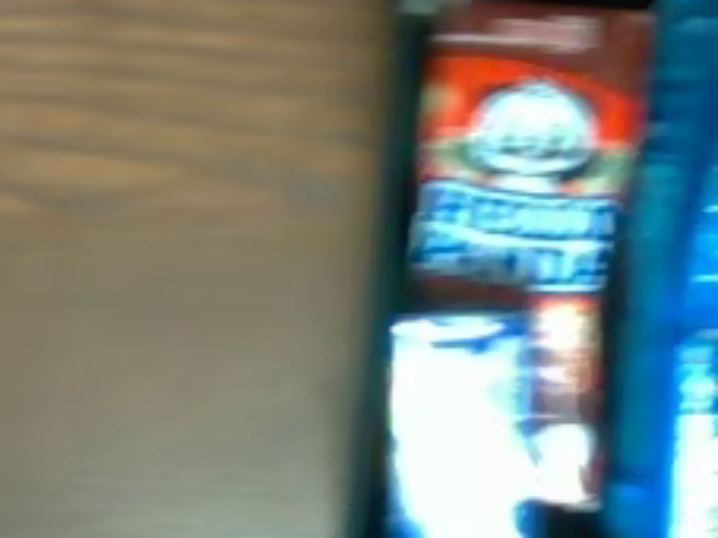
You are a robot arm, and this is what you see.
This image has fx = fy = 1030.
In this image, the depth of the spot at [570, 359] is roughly 0.288 m.
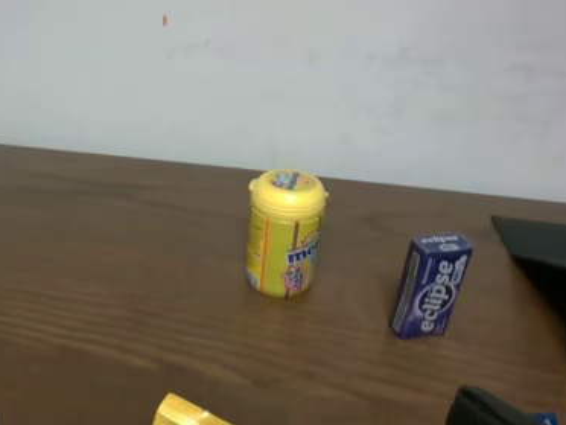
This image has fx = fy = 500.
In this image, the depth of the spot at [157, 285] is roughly 0.395 m.
